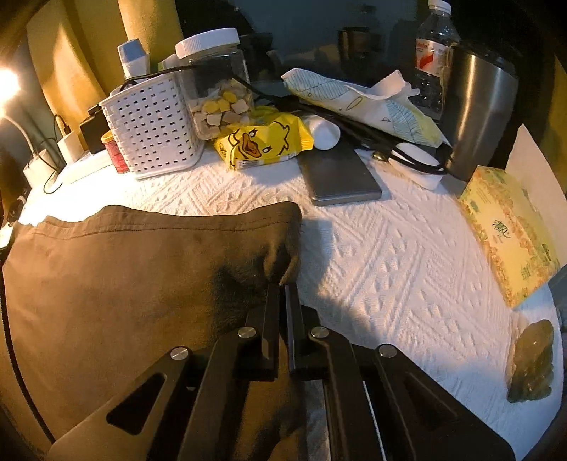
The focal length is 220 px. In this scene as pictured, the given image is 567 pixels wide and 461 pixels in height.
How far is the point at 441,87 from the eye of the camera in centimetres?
17.1

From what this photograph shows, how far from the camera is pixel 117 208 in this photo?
17.1cm

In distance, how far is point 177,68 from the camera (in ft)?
0.459

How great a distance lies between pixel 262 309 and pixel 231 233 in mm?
74

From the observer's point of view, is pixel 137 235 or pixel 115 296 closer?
pixel 115 296

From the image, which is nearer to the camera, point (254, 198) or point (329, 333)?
point (329, 333)

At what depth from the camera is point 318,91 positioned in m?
0.163

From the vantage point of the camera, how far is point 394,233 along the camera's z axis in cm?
15.2

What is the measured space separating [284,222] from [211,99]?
0.144 metres

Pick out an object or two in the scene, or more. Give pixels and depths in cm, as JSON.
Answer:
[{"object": "white basket", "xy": [152, 131], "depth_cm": 18.6}]

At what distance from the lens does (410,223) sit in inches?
6.14

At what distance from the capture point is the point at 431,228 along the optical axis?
15.1 cm

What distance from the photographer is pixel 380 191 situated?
6.81 inches

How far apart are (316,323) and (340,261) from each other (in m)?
0.065

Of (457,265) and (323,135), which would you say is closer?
(457,265)

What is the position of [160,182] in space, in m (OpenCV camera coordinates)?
(-0.138, -0.056, 0.218)

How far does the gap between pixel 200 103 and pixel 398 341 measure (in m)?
0.256

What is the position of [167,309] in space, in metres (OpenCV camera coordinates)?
(-0.069, 0.047, 0.114)
